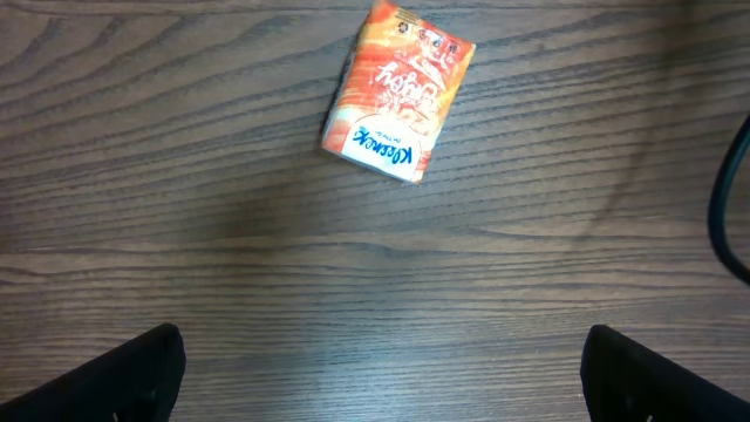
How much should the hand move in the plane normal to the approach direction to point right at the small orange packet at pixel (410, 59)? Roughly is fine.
You'd move 2 centimeters to the right and 6 centimeters up.
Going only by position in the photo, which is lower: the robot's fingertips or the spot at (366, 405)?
The spot at (366, 405) is lower in the photo.
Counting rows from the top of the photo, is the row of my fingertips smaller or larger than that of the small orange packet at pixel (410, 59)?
The row number is larger for the fingertips.
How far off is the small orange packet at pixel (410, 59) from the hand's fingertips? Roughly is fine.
It measures 14 centimeters.
